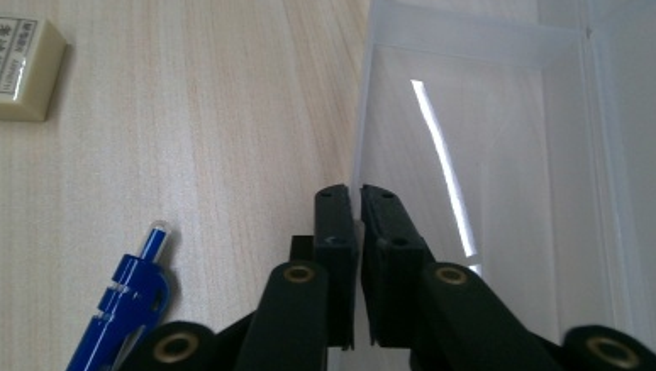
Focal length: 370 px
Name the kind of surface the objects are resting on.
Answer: A light wood-grain tabletop.
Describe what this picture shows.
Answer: A black gripper is held above a light wood-grain table with a blue pen, a cream-colored block with a printed label, and a clear plastic container.
how far away is pixel (112, 185) from the camera in this shot
A rough figure will do.
Answer: 0.11m.
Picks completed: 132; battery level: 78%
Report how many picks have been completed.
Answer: 132 picks have been completed.
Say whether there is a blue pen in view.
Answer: Yes, there is.
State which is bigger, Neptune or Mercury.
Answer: Neptune is bigger.
